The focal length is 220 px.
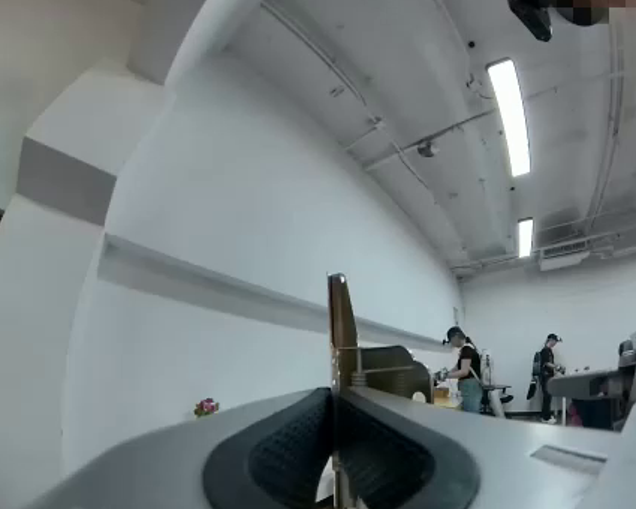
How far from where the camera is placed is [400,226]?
2.761 metres

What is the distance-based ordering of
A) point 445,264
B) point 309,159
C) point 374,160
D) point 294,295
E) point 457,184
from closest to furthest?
point 294,295 → point 309,159 → point 374,160 → point 457,184 → point 445,264

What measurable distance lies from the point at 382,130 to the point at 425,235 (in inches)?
84.62

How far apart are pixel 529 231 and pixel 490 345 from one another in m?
2.705

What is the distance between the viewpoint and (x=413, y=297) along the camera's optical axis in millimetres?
2528

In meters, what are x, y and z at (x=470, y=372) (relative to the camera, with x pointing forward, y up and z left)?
(1.772, -1.145, -1.516)

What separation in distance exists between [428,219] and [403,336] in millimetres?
1735

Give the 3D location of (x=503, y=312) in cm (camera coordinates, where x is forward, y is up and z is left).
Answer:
(385.0, -115.8, -397.8)

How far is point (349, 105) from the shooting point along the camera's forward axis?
180.7 centimetres

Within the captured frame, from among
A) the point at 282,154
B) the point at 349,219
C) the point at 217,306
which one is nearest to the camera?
the point at 217,306

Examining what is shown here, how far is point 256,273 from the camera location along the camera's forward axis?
114.1cm

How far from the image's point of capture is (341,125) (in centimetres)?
199.4

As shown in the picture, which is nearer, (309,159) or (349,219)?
(309,159)

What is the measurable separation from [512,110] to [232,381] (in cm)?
282.1

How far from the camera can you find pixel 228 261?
3.438ft

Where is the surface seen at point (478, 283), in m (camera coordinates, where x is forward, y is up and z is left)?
(4.455, -0.606, -3.680)

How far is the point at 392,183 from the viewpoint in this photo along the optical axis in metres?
2.588

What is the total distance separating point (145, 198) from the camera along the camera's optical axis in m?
0.840

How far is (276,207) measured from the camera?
4.452 ft

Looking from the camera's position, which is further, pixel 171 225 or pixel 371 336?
pixel 371 336

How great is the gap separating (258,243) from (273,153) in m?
0.672

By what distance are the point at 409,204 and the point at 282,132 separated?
1970 millimetres

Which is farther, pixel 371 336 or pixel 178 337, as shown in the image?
pixel 371 336
